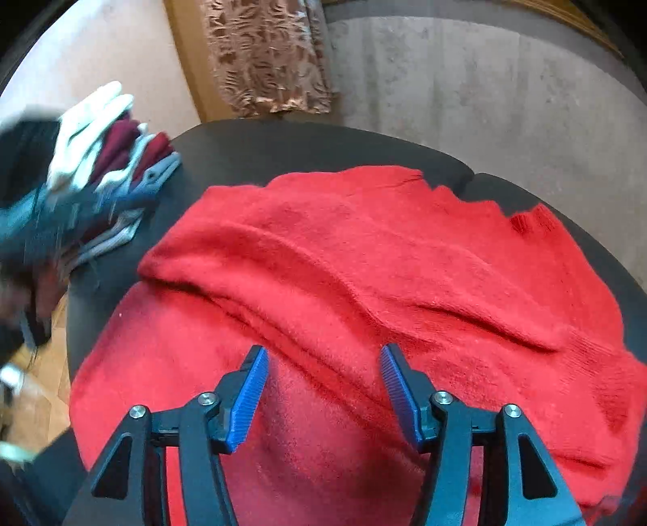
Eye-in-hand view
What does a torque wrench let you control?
How tightly a fastener is turned
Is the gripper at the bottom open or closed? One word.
Open
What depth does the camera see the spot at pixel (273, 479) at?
The distance from the camera to the spot at pixel (273, 479) comes out to 92 mm.
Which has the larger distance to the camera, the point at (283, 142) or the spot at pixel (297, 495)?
Comparing the spot at pixel (297, 495) and the point at (283, 142), the more distant object is the point at (283, 142).
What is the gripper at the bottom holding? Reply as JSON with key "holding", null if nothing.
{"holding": null}
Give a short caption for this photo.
Gripper over a crumpled red garment
